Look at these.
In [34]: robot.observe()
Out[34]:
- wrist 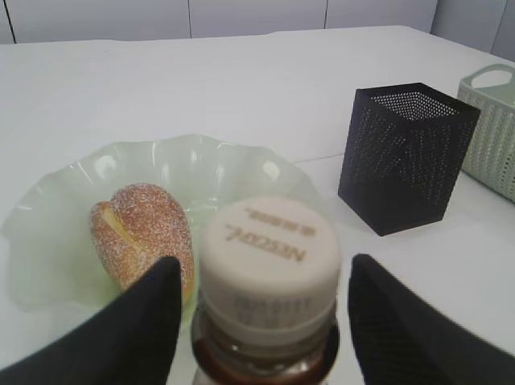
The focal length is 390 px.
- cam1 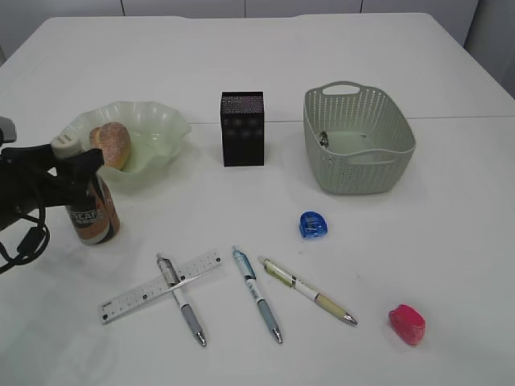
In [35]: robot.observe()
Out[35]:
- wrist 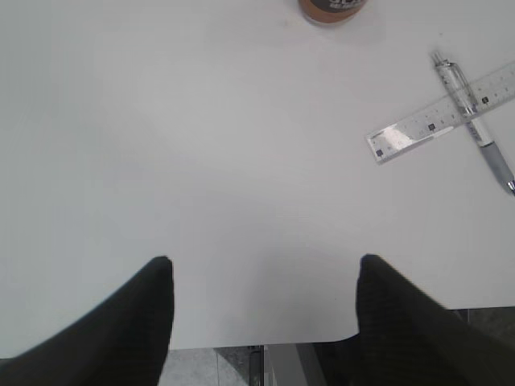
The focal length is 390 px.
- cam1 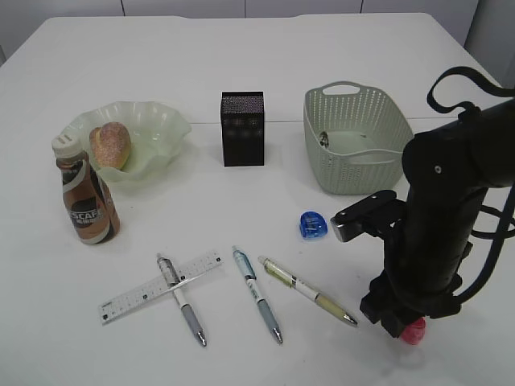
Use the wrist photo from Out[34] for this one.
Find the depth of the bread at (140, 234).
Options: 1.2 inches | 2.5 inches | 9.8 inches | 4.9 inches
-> 9.8 inches
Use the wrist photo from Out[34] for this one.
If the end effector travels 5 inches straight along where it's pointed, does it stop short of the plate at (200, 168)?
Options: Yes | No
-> Yes
